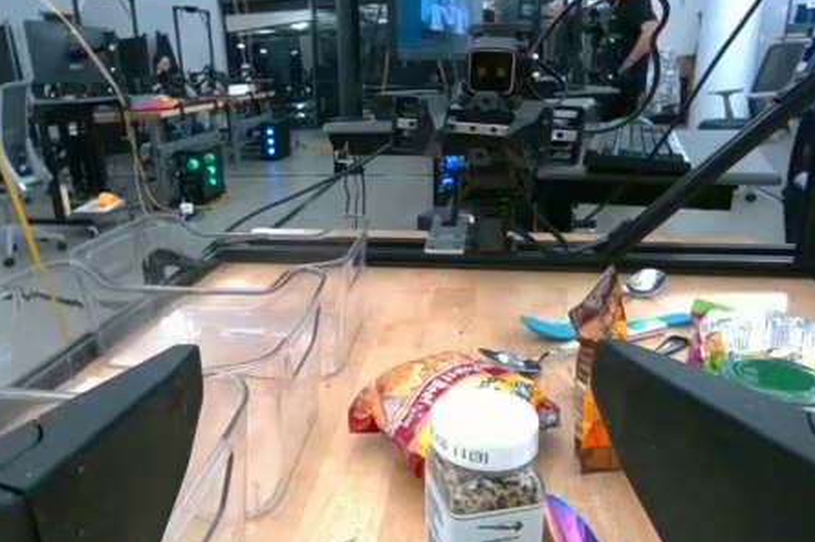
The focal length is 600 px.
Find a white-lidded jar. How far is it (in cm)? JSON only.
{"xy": [486, 487], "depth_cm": 24.0}
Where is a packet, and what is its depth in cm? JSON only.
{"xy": [396, 398], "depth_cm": 41.0}
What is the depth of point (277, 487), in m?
0.37
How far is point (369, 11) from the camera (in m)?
1.21
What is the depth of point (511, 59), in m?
0.56
